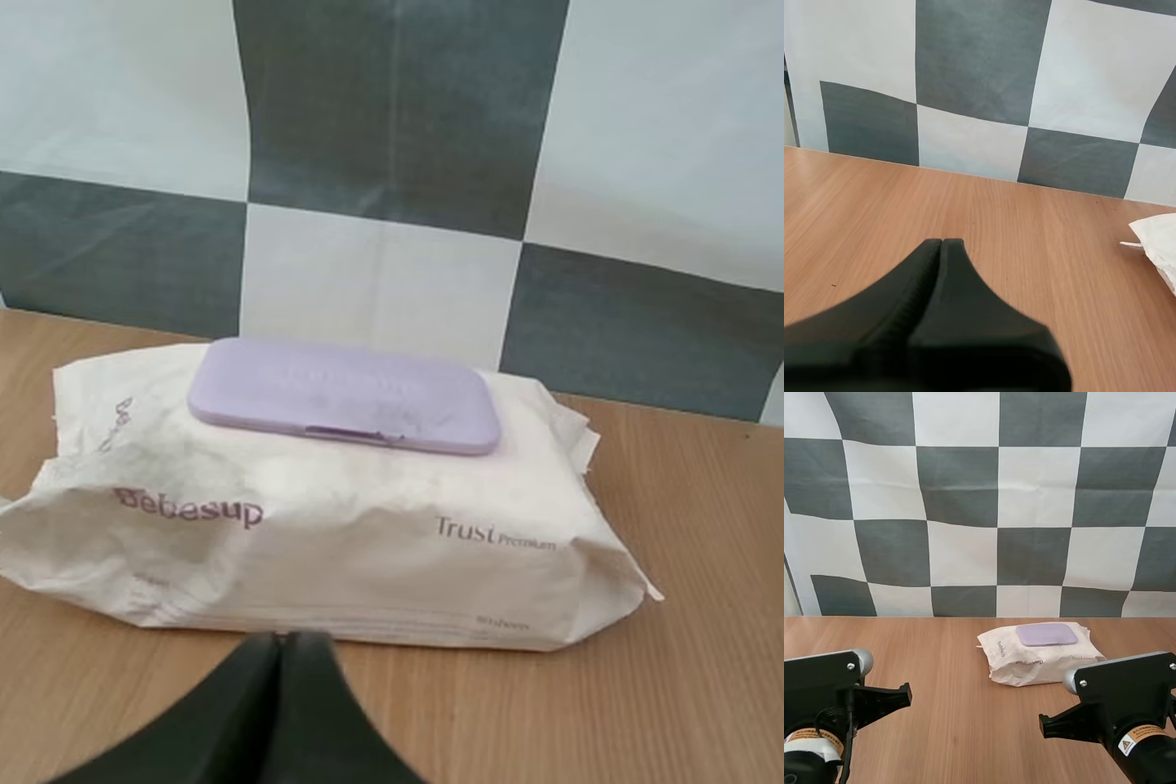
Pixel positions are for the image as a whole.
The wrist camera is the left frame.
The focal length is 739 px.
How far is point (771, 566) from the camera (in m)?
0.330
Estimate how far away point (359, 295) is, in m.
0.431
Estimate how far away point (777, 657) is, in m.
0.286
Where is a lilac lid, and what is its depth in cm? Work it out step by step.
Pixel: (344, 397)
Opposite edges: (195, 375), (496, 414)
Size in pixels = sqrt((496 - 195)^2 + (414 - 375)^2) = 304 px
Real size: about 11.0 cm
Depth = focal length * real size / size in pixels = 739 * 11.0 / 304 = 26.7 cm
